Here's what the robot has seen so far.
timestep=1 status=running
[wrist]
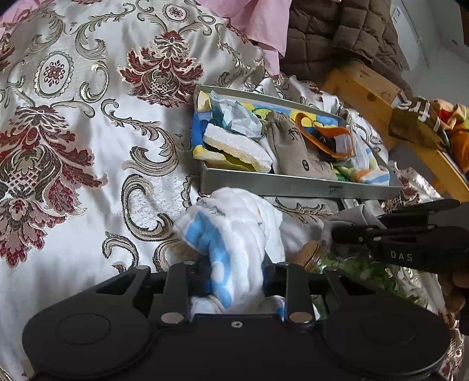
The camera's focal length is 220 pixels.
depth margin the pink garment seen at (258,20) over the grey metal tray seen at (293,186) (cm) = 23
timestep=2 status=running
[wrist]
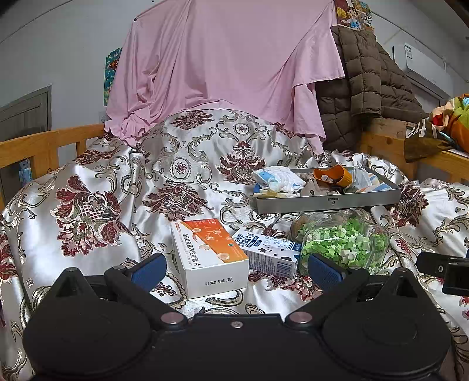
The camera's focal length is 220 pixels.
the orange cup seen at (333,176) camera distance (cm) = 50
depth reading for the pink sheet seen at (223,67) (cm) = 102
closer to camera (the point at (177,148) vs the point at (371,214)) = point at (371,214)
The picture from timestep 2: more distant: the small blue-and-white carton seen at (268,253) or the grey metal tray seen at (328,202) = grey metal tray
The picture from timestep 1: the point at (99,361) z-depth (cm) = 3
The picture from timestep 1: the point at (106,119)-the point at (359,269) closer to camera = point at (359,269)
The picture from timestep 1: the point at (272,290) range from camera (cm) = 10
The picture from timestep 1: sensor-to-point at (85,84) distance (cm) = 23
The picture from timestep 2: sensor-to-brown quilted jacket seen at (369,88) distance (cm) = 65
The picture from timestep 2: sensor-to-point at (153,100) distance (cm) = 100
